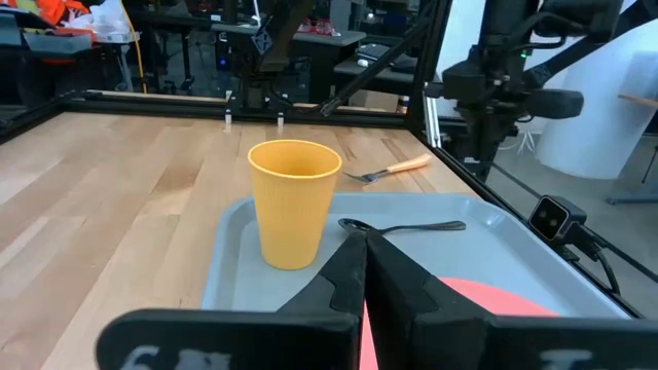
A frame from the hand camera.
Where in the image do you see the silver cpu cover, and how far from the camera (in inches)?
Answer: I can't tell, because I don't see any silver cpu cover.
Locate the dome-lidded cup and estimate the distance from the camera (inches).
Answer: I can't spot any dome-lidded cup.
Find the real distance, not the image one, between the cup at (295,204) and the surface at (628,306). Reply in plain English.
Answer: Close to 13.2 inches.
